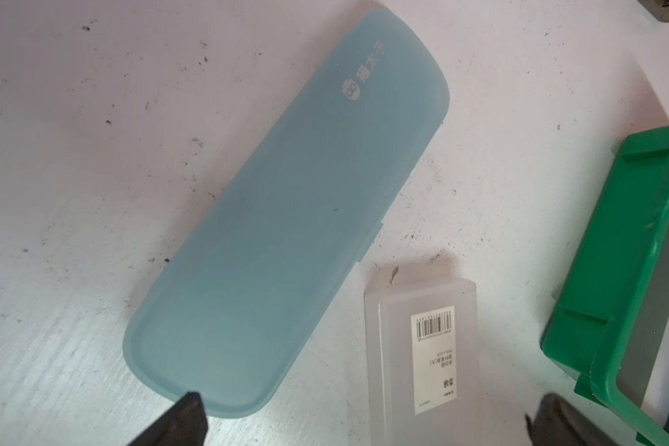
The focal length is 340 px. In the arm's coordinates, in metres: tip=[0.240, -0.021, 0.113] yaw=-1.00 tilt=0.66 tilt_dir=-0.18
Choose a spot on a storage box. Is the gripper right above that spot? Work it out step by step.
Storage box: at (644, 141)
Going straight down, the gripper lands at: (286, 326)
Error right in the picture ≈ 0.324 m
Error up in the picture ≈ 0.115 m
Picture right, in the arm's axes = (cos(yaw), sin(yaw)) = (cos(-1.00), sin(-1.00)) = (0.540, -0.841)
Picture up, in the arm's axes = (-sin(yaw), cos(yaw)) = (0.841, 0.540)
Move = error right × picture right + error up × picture up = 0.324 × (0.540, -0.841) + 0.115 × (0.841, 0.540) = (0.272, -0.210) m
Target = tip + move = (0.240, -0.021) + (0.272, -0.210) = (0.512, -0.231) m
Distance to move = √(0.272² + (-0.210)²) = 0.344 m
Lined up (within 0.02 m)? 0.344 ≥ 0.02, so no
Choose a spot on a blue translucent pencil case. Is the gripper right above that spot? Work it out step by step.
Blue translucent pencil case: at (284, 215)
Going straight down, the gripper lands at: (286, 326)
Error right in the picture ≈ -0.002 m
Error up in the picture ≈ 0.052 m
Picture right, in the arm's axes = (cos(yaw), sin(yaw)) = (cos(-1.00), sin(-1.00)) = (0.540, -0.841)
Picture up, in the arm's axes = (-sin(yaw), cos(yaw)) = (0.841, 0.540)
Move = error right × picture right + error up × picture up = -0.002 × (0.540, -0.841) + 0.052 × (0.841, 0.540) = (0.043, 0.030) m
Target = tip + move = (0.240, -0.021) + (0.043, 0.030) = (0.283, 0.009) m
Distance to move = √(0.043² + 0.030²) = 0.052 m
Lined up (within 0.02 m)? 0.052 ≥ 0.02, so no
